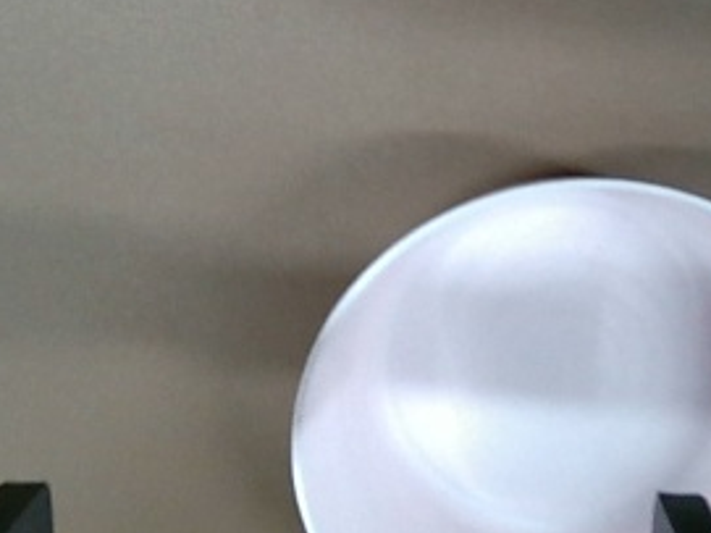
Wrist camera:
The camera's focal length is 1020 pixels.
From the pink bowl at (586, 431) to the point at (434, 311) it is 4.9 centimetres.
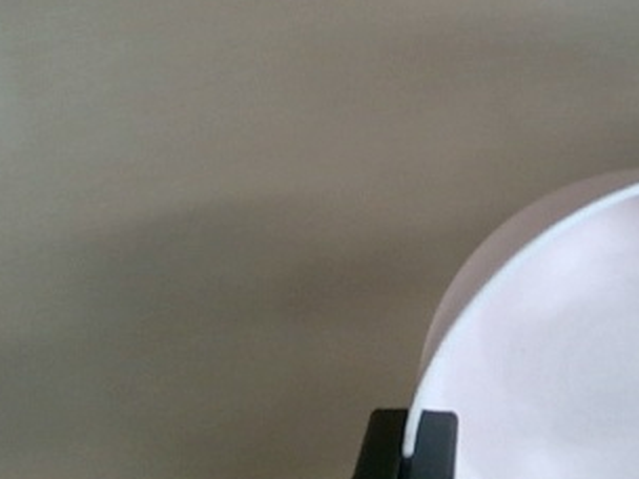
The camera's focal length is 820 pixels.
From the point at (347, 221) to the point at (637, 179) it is 20.2 centimetres.
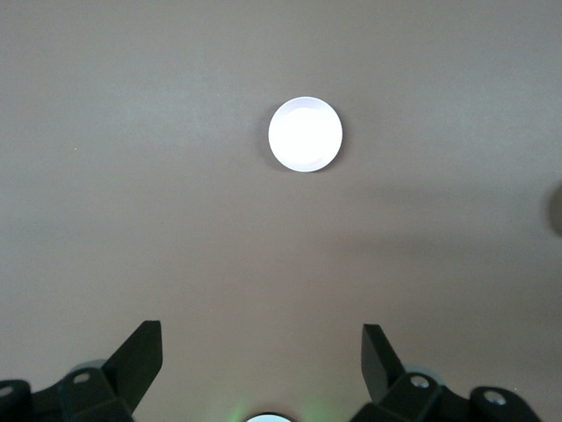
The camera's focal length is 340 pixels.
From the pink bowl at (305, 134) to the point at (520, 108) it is 36.4 centimetres.
